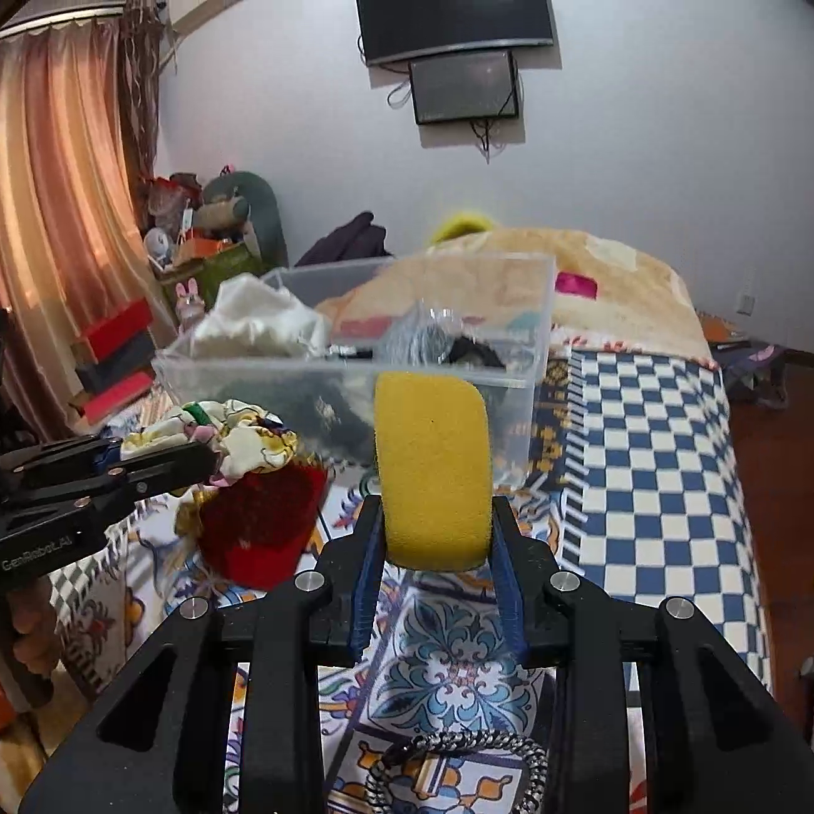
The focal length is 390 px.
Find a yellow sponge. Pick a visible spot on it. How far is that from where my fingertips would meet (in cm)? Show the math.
Where the fingertips would meet: at (435, 522), depth ≈ 12.9 cm
Yellow sponge: at (430, 463), depth ≈ 11.5 cm
Ahead = object depth - fingertip depth = 11.5 - 12.9 = -1.4 cm
Right of the fingertips ≈ -0.1 cm
Down from the fingertips ≈ -2.2 cm
Distance = √(ahead² + right² + down²) = √((-1.4)² + (-0.1)² + (-2.2)²) = 2.6 cm
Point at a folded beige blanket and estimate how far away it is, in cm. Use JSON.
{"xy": [618, 281], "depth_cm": 67.9}
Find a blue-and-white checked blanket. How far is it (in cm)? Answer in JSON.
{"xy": [650, 475], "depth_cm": 18.7}
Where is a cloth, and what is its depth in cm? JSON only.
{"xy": [248, 438], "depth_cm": 16.9}
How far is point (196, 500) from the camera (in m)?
0.193
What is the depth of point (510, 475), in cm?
19.4
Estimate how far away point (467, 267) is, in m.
0.283
